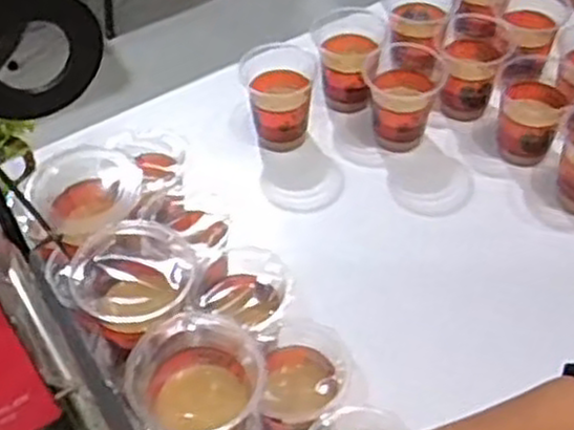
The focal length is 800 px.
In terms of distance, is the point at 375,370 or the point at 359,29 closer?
the point at 375,370

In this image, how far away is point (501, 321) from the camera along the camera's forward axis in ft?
2.62

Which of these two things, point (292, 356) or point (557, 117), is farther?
point (557, 117)

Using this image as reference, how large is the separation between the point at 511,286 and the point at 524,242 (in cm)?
5.6

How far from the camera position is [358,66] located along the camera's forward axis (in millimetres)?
910

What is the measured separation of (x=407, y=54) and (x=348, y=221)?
217mm

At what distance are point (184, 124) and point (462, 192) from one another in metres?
0.34

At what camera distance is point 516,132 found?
0.86 m

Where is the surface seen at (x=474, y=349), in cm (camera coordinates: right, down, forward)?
(18.5, 13.3, 78.8)

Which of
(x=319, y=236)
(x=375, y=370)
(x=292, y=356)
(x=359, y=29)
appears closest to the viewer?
(x=292, y=356)

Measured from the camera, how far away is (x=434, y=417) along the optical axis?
76.4 cm

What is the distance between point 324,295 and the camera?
811mm

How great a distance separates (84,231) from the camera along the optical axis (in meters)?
0.62

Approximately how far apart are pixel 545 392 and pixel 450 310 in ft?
1.08

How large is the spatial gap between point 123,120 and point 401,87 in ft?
1.07

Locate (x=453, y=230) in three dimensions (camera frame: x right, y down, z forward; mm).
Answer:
(179, 16, 858)

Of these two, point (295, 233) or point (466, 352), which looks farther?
point (295, 233)

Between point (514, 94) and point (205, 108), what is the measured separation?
36.8 cm

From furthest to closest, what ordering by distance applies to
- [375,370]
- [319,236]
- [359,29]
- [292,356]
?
1. [359,29]
2. [319,236]
3. [375,370]
4. [292,356]

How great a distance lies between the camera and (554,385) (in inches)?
18.84

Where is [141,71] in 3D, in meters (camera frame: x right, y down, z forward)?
(-0.440, -0.432, 2.411)

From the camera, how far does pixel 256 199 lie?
35.11 inches

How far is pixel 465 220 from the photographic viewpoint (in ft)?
2.83
